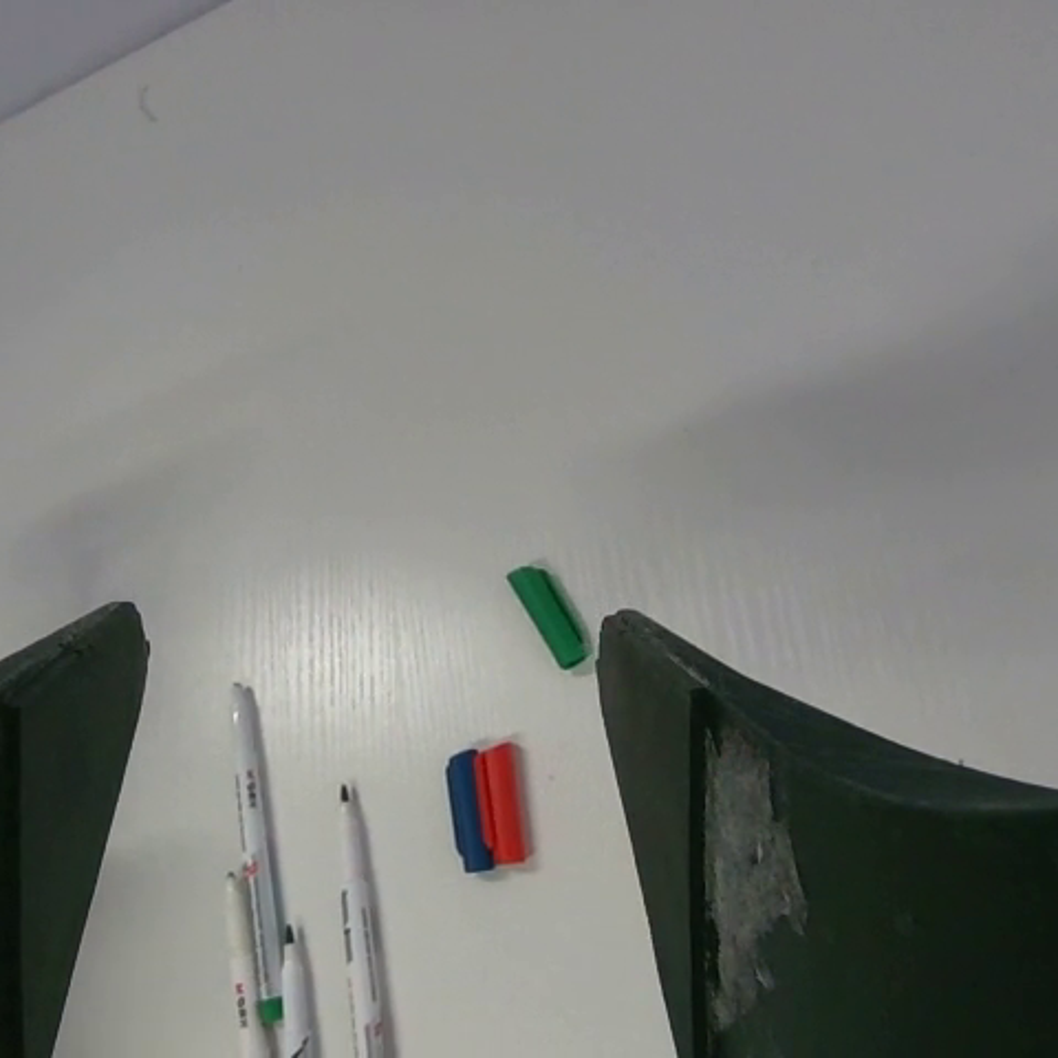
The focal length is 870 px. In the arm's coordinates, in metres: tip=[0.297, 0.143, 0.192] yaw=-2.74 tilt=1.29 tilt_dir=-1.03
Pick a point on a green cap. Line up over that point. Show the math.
Green cap: pixel (547, 605)
Where the gripper would land: (630, 744)
Gap right in the image ≈ -0.024 m
Gap up in the image ≈ 0.050 m
Image right, in the arm's axes = (cos(yaw), sin(yaw)) = (cos(-2.74), sin(-2.74)) = (-0.920, -0.391)
Image up, in the arm's axes = (-sin(yaw), cos(yaw)) = (0.391, -0.920)
Move = gap right · image right + gap up · image up = -0.024 · (-0.920, -0.391) + 0.050 · (0.391, -0.920) = (0.042, -0.037) m
New position = tip + move = (0.297, 0.143) + (0.042, -0.037) = (0.339, 0.106) m
Length of the move = √(0.042² + (-0.037)²) = 0.056 m
Lined up already (within 0.02 m)? 0.056 ≥ 0.02, so no
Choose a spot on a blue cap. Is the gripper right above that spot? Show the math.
Blue cap: pixel (468, 832)
Where the gripper would land: (630, 744)
Gap right in the image ≈ -0.057 m
Gap up in the image ≈ -0.028 m
Image right, in the arm's axes = (cos(yaw), sin(yaw)) = (cos(-2.74), sin(-2.74)) = (-0.920, -0.391)
Image up, in the arm's axes = (-sin(yaw), cos(yaw)) = (0.391, -0.920)
Move = gap right · image right + gap up · image up = -0.057 · (-0.920, -0.391) + (-0.028) · (0.391, -0.920) = (0.041, 0.048) m
New position = tip + move = (0.297, 0.143) + (0.041, 0.048) = (0.338, 0.191) m
Length of the move = √(0.041² + 0.048²) = 0.063 m
Lined up (within 0.02 m)? 0.063 ≥ 0.02, so no
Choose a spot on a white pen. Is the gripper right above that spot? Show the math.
White pen: pixel (239, 915)
Where the gripper would land: (630, 744)
Gap right in the image ≈ -0.157 m
Gap up in the image ≈ -0.057 m
Image right, in the arm's axes = (cos(yaw), sin(yaw)) = (cos(-2.74), sin(-2.74)) = (-0.920, -0.391)
Image up, in the arm's axes = (-sin(yaw), cos(yaw)) = (0.391, -0.920)
Move = gap right · image right + gap up · image up = -0.157 · (-0.920, -0.391) + (-0.057) · (0.391, -0.920) = (0.122, 0.114) m
New position = tip + move = (0.297, 0.143) + (0.122, 0.114) = (0.419, 0.257) m
Length of the move = √(0.122² + 0.114²) = 0.167 m
Lined up (within 0.02 m)? 0.167 ≥ 0.02, so no
